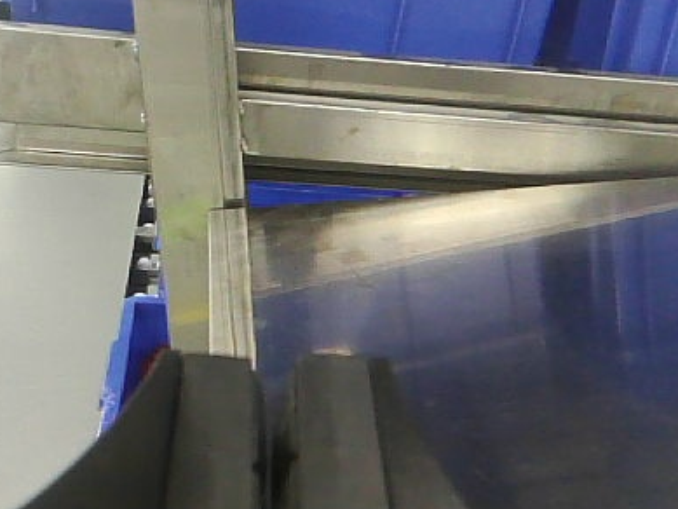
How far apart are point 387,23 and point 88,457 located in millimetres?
639

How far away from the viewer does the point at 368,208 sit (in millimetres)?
577

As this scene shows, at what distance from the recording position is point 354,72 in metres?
0.62

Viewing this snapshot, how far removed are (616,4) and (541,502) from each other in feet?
1.60

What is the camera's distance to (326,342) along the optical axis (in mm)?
402

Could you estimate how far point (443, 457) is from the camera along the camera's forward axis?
337mm

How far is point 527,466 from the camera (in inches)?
13.26

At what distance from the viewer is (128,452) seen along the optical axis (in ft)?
0.30

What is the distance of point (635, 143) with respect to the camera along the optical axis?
644 mm

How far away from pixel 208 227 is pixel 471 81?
0.716 feet

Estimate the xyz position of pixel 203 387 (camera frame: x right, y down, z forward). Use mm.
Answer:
(-16, 16, 104)

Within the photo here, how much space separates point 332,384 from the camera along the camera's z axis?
0.10 metres

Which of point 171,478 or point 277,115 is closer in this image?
point 171,478

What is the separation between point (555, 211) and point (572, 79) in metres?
0.12

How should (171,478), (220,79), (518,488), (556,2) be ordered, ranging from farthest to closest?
(556,2) > (220,79) > (518,488) > (171,478)

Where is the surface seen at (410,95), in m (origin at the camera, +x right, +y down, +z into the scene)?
(0.051, -0.115, 0.629)

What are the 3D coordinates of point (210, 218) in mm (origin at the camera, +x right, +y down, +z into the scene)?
(-86, -24, 572)

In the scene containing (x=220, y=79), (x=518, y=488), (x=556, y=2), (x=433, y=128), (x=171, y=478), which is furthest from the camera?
(x=556, y=2)

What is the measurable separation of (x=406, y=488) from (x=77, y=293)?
6.113 feet

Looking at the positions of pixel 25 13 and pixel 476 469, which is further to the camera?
pixel 25 13

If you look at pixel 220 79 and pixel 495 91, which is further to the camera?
pixel 495 91

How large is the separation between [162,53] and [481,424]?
12.54 inches

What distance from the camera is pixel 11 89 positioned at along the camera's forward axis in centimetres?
58.6
